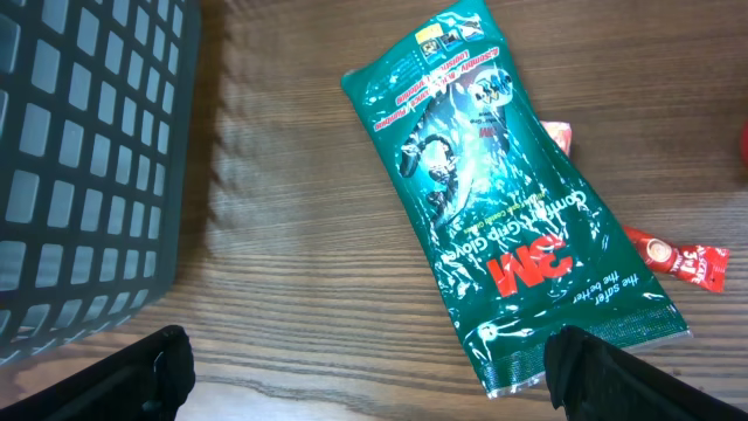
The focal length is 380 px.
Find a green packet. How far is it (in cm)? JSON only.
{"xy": [539, 268], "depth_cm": 27.2}
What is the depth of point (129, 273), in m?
0.278
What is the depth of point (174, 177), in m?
0.340
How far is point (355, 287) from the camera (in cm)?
33.1
